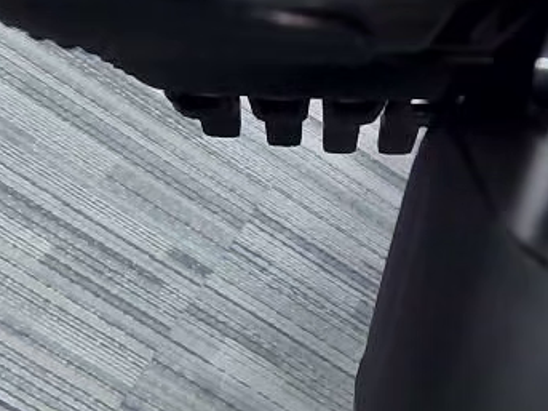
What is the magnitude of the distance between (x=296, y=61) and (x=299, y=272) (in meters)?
0.473

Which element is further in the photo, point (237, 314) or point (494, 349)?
point (237, 314)

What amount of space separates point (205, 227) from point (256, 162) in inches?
3.71

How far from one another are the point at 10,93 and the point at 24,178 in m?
0.094

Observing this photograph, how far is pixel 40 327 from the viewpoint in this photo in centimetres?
48.3

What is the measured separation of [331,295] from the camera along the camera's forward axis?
0.522 m

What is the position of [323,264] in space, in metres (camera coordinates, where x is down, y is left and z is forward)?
(0.067, -0.056, 0.529)

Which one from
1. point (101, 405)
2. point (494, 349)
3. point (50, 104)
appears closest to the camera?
point (494, 349)

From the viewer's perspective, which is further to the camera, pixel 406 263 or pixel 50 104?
pixel 50 104

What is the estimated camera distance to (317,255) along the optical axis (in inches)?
20.91

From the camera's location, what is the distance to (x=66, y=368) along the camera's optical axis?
1.567 feet

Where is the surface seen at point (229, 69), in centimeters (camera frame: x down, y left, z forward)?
(-1.8, 0.6, 6.6)

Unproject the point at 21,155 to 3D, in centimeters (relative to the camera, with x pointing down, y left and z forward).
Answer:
(-5.0, 25.6, 51.7)

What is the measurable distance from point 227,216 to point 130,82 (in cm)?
18.5

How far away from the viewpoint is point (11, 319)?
0.482m

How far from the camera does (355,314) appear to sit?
1.707 ft

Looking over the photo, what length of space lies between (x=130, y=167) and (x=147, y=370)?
8.29 inches

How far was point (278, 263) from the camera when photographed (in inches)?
20.62

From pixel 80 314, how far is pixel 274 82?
1.568ft

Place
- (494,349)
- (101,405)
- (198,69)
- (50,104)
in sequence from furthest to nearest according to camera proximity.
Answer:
1. (50,104)
2. (101,405)
3. (198,69)
4. (494,349)

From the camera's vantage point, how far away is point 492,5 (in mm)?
46

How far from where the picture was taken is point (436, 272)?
5.3 centimetres

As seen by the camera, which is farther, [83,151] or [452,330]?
[83,151]
